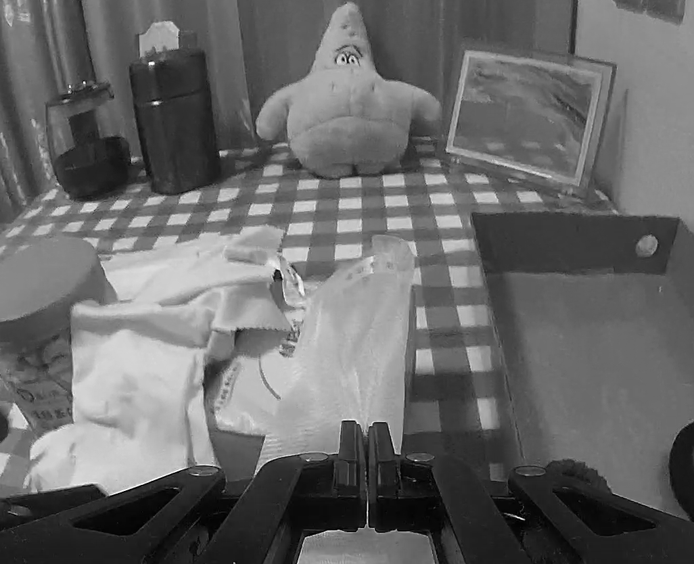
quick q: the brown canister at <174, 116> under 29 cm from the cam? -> no
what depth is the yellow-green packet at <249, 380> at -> It's 25.1 cm away.
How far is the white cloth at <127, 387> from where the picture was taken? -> 22.4 cm or so.
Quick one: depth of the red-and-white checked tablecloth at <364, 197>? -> Roughly 60.3 cm from the viewpoint.
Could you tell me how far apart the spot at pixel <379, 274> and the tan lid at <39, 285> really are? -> I get 20.2 cm.
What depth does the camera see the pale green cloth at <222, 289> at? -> Its depth is about 27.4 cm.
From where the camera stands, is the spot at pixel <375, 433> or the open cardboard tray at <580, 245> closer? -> The spot at pixel <375, 433> is in front.
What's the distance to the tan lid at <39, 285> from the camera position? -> Maybe 26.0 cm.
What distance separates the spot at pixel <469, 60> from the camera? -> 60.4 cm.
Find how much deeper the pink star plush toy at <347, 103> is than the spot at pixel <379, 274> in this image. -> The pink star plush toy at <347, 103> sits 38.5 cm further back.
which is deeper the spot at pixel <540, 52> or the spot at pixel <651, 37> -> the spot at pixel <540, 52>
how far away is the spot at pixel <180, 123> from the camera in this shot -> I'd estimate 62.8 cm.
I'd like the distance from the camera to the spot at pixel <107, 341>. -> Roughly 24.1 cm from the viewpoint.
